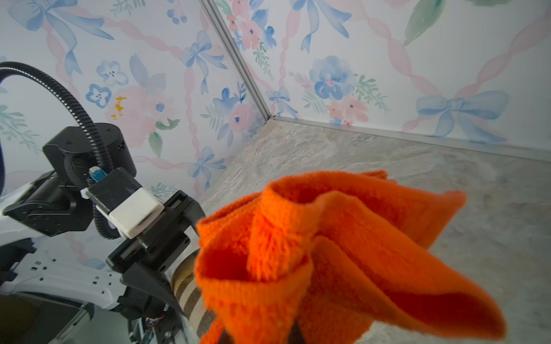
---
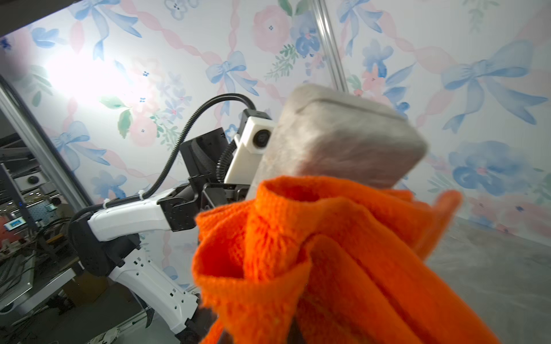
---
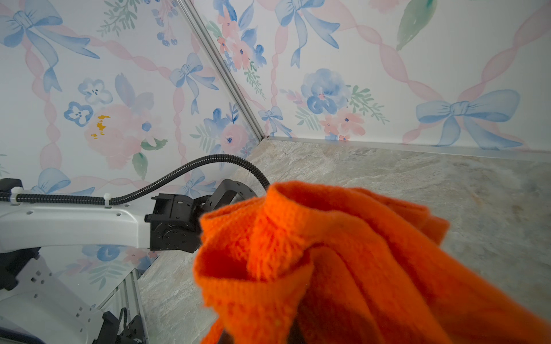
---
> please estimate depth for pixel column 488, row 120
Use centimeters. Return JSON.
{"value_cm": 37.2}
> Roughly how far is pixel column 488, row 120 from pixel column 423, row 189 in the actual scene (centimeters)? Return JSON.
{"value_cm": 16.8}
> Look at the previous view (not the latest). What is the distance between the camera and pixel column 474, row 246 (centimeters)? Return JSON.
{"value_cm": 45.3}
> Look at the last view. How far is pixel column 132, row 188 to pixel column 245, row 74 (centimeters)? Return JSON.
{"value_cm": 55.7}
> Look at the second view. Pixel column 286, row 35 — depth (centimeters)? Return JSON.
{"value_cm": 71.1}
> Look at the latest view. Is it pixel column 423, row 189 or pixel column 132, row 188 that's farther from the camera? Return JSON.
{"value": "pixel column 132, row 188"}
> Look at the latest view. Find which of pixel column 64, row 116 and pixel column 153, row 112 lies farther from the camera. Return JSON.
{"value": "pixel column 153, row 112"}
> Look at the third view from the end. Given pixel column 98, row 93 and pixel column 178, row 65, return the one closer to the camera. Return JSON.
{"value": "pixel column 98, row 93"}
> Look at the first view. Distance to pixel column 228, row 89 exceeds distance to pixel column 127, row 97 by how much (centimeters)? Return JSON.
{"value_cm": 21.3}
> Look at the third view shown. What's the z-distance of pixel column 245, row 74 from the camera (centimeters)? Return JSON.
{"value_cm": 74.0}
